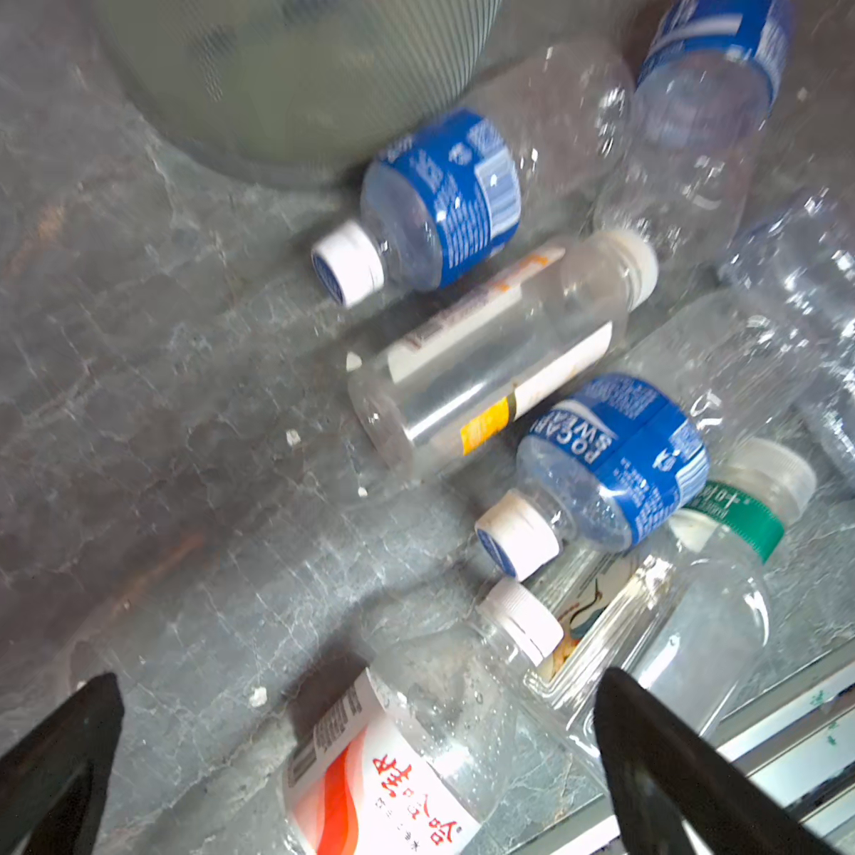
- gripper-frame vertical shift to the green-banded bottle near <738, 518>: Down by 41 mm
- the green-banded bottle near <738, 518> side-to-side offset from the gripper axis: Right by 169 mm
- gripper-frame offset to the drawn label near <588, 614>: Right by 102 mm, down by 74 mm, forward by 89 mm
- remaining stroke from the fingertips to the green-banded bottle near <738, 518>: 108 mm
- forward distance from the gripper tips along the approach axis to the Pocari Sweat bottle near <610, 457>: 103 mm
